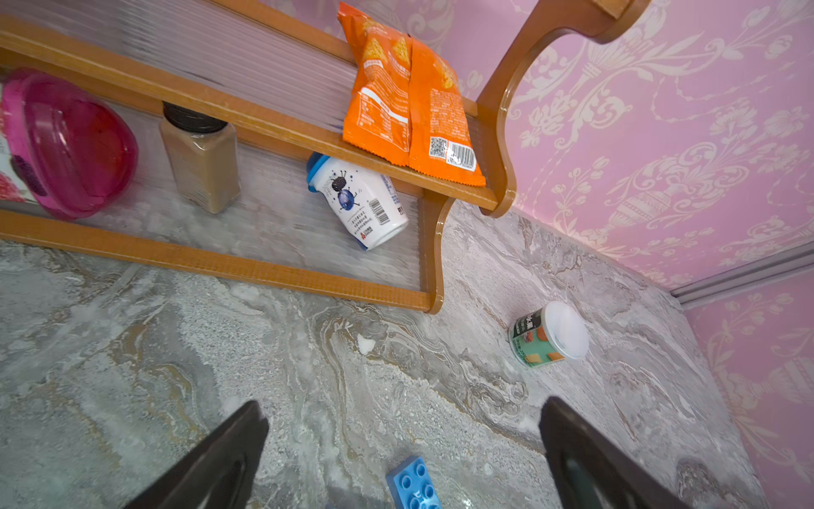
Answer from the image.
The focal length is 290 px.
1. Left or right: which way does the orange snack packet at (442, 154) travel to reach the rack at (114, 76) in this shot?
Left
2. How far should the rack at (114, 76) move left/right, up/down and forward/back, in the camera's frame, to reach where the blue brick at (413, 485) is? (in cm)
Right 17.6 cm / down 28.3 cm / forward 8.2 cm
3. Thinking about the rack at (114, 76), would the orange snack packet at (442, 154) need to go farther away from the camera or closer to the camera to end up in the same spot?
Closer
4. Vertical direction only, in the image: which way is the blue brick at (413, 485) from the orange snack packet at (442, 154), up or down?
Down
